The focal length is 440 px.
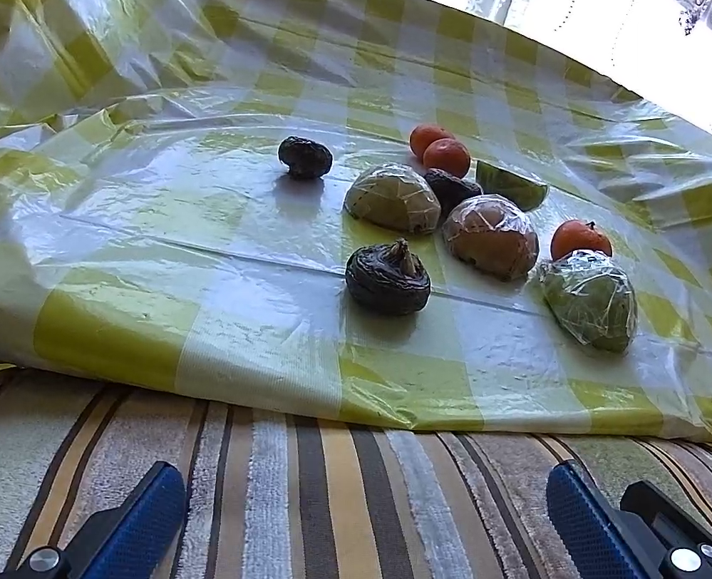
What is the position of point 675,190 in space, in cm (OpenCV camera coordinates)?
(42.1, -14.8, 46.6)

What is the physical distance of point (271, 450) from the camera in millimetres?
129

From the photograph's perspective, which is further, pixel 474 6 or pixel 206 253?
pixel 474 6

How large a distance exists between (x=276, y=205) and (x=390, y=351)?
12.5 centimetres

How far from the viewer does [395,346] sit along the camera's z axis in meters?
0.187

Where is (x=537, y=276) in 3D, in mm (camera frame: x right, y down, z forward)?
(117, -11, 269)

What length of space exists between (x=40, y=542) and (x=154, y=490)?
44 mm

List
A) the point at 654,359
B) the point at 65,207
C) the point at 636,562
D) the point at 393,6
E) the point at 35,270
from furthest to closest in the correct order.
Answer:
the point at 393,6 > the point at 654,359 > the point at 65,207 > the point at 35,270 > the point at 636,562

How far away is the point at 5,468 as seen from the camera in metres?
0.098

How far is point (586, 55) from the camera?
2.154 ft

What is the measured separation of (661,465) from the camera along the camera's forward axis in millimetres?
157

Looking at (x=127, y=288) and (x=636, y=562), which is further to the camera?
(x=127, y=288)

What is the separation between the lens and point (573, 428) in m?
0.169

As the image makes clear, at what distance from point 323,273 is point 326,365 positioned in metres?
0.062

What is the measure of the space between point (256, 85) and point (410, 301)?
1.336ft

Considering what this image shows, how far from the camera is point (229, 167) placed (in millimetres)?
288

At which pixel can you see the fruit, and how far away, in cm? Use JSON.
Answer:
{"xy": [389, 279], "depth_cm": 19.2}

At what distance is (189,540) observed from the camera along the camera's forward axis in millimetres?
96
